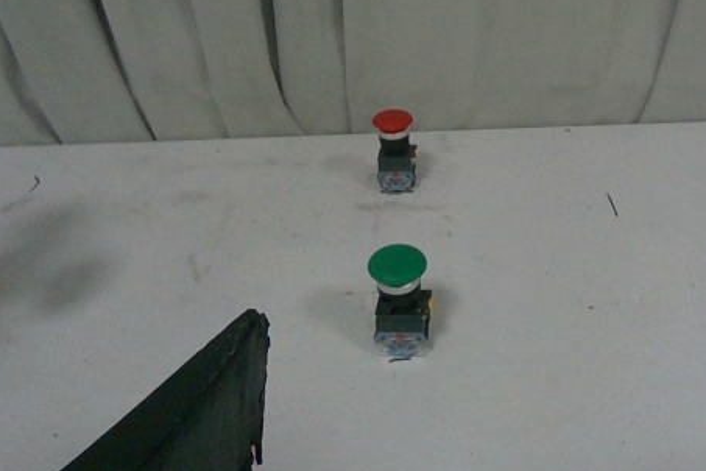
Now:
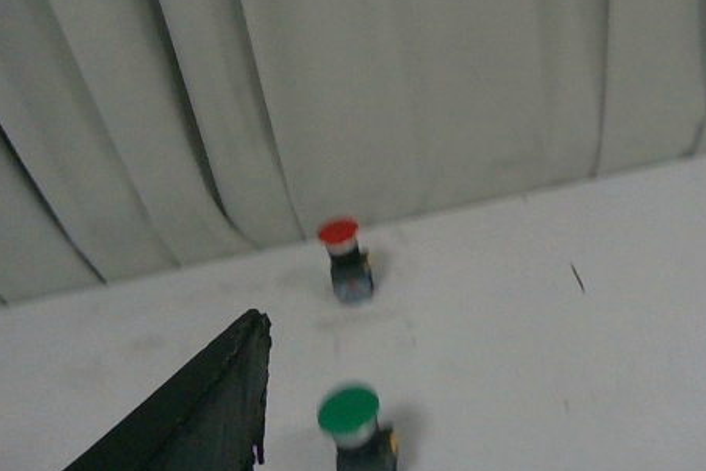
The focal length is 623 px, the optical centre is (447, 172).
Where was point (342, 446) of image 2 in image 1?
[385, 293]
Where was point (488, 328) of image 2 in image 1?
[522, 233]
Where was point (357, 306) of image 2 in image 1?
[398, 195]
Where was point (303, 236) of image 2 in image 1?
[349, 128]
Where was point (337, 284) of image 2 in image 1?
[382, 171]
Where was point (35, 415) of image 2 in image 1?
[87, 239]
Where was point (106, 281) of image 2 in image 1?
[157, 139]
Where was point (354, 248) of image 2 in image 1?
[405, 138]
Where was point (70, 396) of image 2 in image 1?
[121, 228]
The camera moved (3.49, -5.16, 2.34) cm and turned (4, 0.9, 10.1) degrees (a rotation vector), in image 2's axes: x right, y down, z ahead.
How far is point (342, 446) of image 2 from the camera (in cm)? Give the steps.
In image 1: (385, 293)
Lens distortion: small
Corrected for the turn = (385, 293) rotated by (-4, -0.9, -10.1) degrees = (400, 349)
Parallax in y = 349 - 446 = -97 px
Pixels from centre = 349 - 172 = 177 px
Depth = (focal length * move down - pixels from centre * move ahead) / parallax = (623 * (-5.16) - 177 * 2.34) / (-97) = (-3214.68 - 414.18) / (-97) = -3628.86 / (-97) = 37.4 cm
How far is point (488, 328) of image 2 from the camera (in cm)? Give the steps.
In image 1: (522, 233)
Lens distortion: small
Corrected for the turn = (522, 233) rotated by (-4, -0.9, -10.1) degrees = (526, 264)
Parallax in y = 264 - 328 = -64 px
Pixels from centre = 264 - 172 = 92 px
Depth = (focal length * move down - pixels from centre * move ahead) / parallax = (623 * (-5.16) - 92 * 2.34) / (-64) = (-3214.68 - 215.28) / (-64) = -3429.96 / (-64) = 53.6 cm
